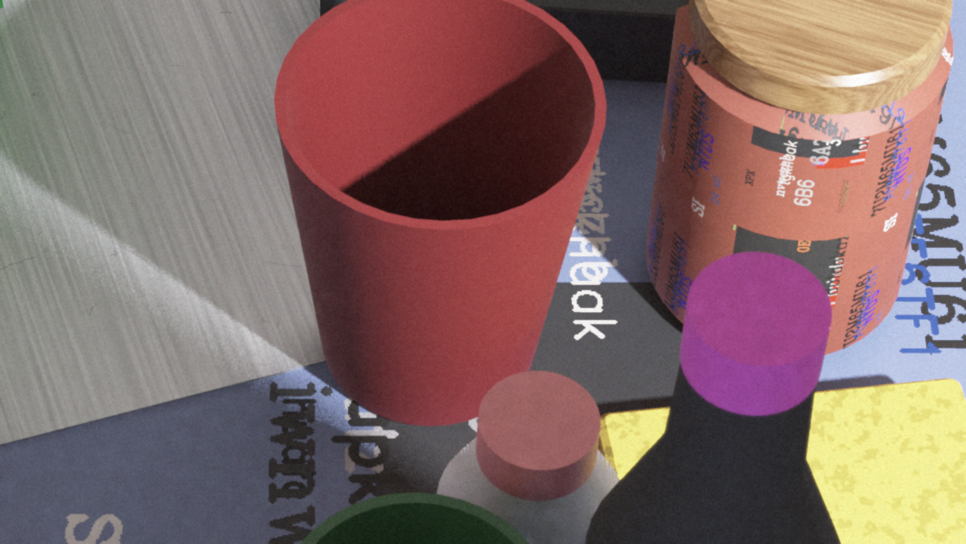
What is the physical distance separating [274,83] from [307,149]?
0.116 metres

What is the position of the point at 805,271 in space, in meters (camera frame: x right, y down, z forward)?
(0.067, 0.000, 0.673)

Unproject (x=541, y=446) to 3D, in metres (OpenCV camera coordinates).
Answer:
(0.014, 0.042, 0.783)

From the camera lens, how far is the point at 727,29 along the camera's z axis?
864 mm

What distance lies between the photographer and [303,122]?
88.9 centimetres

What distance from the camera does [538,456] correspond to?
0.781 m

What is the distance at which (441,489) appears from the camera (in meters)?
0.815

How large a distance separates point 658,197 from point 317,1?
0.156m

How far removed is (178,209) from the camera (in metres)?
0.975

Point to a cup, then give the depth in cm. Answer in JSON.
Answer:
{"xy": [436, 153], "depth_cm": 93.4}

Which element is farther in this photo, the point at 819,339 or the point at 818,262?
the point at 818,262

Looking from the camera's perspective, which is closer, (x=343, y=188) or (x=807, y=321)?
(x=807, y=321)

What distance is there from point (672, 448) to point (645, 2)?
0.322 metres

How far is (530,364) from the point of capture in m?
0.937

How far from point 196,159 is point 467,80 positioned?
0.370 ft

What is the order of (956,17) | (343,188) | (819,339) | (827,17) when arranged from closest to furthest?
1. (819,339)
2. (827,17)
3. (343,188)
4. (956,17)

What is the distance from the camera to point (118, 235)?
0.968 meters

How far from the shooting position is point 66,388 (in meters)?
0.931
